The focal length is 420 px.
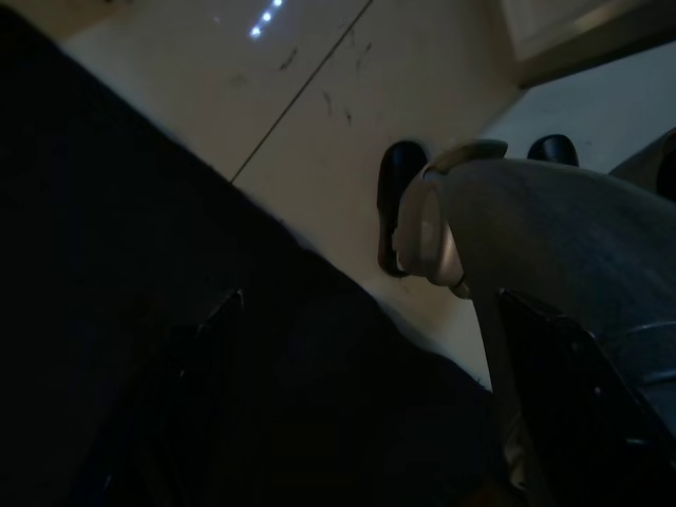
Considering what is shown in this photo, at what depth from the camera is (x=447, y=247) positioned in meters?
0.323

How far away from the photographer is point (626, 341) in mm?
115

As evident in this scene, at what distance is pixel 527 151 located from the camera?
2.054 ft

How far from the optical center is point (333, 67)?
59.8 cm

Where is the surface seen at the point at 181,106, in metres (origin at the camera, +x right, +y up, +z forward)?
(-0.228, 0.214, 0.605)

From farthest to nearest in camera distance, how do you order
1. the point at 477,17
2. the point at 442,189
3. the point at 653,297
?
the point at 477,17 → the point at 442,189 → the point at 653,297

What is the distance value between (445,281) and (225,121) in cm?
42.5

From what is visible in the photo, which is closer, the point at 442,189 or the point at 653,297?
the point at 653,297

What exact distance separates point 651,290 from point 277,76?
1.879ft

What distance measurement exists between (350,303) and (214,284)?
0.205 meters

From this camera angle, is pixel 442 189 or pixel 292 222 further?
pixel 292 222

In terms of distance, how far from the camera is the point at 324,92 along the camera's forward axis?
0.607 m

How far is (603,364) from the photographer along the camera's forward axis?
7.6 centimetres

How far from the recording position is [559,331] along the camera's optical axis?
8.4cm

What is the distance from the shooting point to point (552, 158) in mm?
591

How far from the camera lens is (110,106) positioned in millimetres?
587

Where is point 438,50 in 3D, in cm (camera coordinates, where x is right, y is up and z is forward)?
(14.2, 29.0, 59.3)

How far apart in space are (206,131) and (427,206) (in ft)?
1.333

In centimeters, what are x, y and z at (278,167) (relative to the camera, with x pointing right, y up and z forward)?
(-9.1, 13.0, 63.1)

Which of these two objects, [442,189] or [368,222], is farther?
[368,222]

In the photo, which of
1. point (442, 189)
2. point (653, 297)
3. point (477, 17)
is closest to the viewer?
point (653, 297)

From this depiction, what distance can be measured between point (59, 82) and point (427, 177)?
0.515m

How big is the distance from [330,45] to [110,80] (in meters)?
0.317
